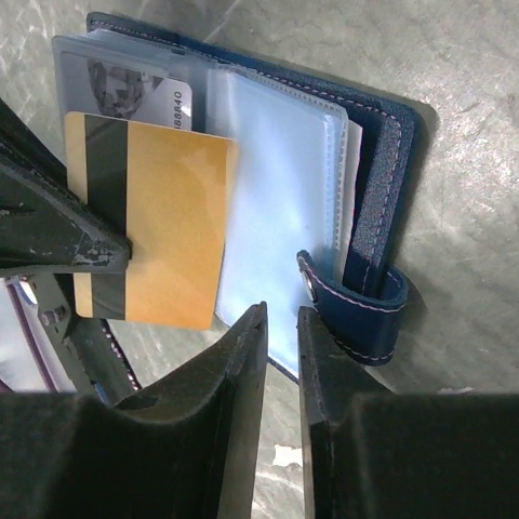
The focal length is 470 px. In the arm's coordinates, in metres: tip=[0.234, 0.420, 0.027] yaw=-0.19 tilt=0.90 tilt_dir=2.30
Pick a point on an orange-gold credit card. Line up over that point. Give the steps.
Orange-gold credit card: at (148, 172)
Where the gripper would land: (310, 303)
Gap right in the picture ≈ -0.050 m
Gap up in the picture ≈ 0.041 m
Picture right, in the arm's axes = (cos(yaw), sin(yaw)) = (cos(-0.19), sin(-0.19)) = (0.982, -0.189)
Picture up, in the arm's axes = (-sin(yaw), cos(yaw)) = (0.189, 0.982)
Move = gap right × picture right + gap up × picture up = -0.050 × (0.982, -0.189) + 0.041 × (0.189, 0.982) = (-0.041, 0.050) m
Target = tip + move = (0.234, 0.420) + (-0.041, 0.050) = (0.193, 0.470) m
Distance to move = √((-0.041)² + 0.050²) = 0.065 m
Already lined up (within 0.02 m)? 0.065 ≥ 0.02, so no
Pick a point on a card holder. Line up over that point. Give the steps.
Card holder: at (359, 303)
Where the gripper would land: (310, 303)
Gap right in the picture ≈ 0.031 m
Gap up in the picture ≈ 0.016 m
Picture right, in the arm's axes = (cos(yaw), sin(yaw)) = (cos(-0.19), sin(-0.19)) = (0.982, -0.189)
Picture up, in the arm's axes = (-sin(yaw), cos(yaw)) = (0.189, 0.982)
Move = gap right × picture right + gap up × picture up = 0.031 × (0.982, -0.189) + 0.016 × (0.189, 0.982) = (0.033, 0.010) m
Target = tip + move = (0.234, 0.420) + (0.033, 0.010) = (0.267, 0.430) m
Distance to move = √(0.033² + 0.010²) = 0.034 m
Already lined up (within 0.02 m)? 0.034 ≥ 0.02, so no
